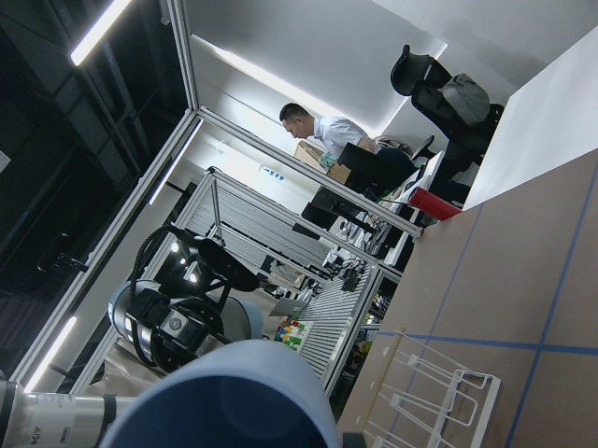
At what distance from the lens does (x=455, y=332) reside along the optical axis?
3.127ft

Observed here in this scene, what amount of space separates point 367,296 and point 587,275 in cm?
132.9

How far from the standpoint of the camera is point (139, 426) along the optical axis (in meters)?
0.136

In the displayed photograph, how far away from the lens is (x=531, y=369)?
0.671 metres

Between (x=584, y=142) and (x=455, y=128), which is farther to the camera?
(x=455, y=128)

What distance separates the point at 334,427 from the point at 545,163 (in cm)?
119.8

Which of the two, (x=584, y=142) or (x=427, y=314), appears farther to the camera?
(x=427, y=314)

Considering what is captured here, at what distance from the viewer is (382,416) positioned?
3.580 feet

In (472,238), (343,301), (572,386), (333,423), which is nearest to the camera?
(333,423)

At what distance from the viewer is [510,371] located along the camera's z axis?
2.342 feet

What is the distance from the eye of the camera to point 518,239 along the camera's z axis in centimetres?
90.7

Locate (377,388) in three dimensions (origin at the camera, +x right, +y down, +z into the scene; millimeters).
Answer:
(137, 292, 756)

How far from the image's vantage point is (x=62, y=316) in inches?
52.53

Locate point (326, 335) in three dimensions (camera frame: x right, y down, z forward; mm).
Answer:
(143, 590, 2245)

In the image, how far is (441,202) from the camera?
138.8cm

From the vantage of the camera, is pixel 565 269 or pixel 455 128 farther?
pixel 455 128

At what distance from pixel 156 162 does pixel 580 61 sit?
4.400ft

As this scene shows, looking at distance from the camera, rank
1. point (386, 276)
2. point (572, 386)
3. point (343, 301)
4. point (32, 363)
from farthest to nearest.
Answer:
point (343, 301)
point (386, 276)
point (32, 363)
point (572, 386)

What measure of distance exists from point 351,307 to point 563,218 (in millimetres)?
1344

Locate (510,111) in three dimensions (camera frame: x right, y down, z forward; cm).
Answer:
(77.8, -40.8, 158.3)

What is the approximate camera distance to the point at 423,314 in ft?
3.836

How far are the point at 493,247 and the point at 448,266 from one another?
19.8cm

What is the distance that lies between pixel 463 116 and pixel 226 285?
103.63 inches
